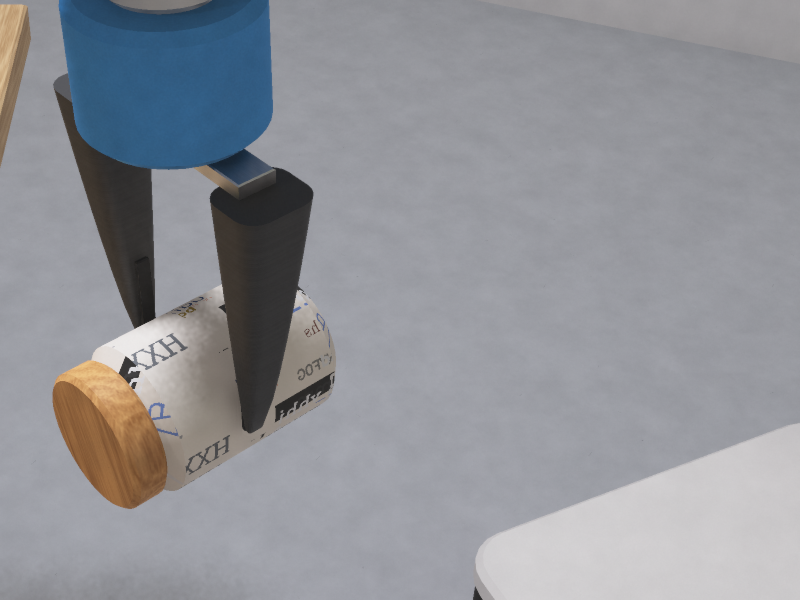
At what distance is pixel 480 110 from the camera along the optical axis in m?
2.718

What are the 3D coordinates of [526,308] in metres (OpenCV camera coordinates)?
(0.201, 0.014, 2.247)

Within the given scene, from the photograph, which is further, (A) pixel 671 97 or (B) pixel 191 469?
(A) pixel 671 97

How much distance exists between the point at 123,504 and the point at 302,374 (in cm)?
8.2

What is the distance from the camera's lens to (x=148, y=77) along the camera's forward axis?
42.2cm

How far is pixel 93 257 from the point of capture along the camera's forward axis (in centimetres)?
227.5

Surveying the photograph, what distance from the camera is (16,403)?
1999 millimetres

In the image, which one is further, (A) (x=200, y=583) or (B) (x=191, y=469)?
(A) (x=200, y=583)

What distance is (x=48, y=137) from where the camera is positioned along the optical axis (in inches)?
100.07

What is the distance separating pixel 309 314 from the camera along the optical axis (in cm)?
54.2

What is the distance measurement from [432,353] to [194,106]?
172.4 centimetres

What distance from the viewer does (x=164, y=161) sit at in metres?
0.441

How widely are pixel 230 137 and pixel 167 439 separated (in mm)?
123

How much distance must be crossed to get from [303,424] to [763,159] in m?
1.130

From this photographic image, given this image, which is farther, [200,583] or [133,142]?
[200,583]

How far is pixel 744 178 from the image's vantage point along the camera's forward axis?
8.502 feet

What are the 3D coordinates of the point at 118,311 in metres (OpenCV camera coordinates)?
(-0.433, 0.018, 2.173)
